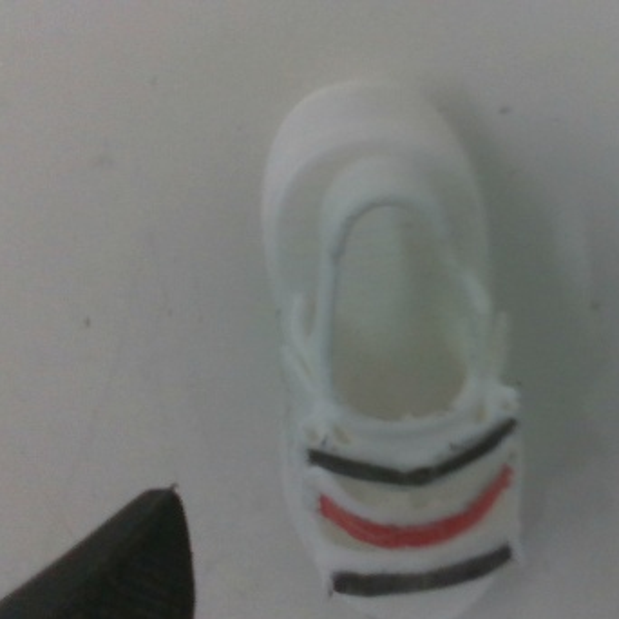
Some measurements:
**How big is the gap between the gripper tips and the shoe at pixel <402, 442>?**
5.2 centimetres

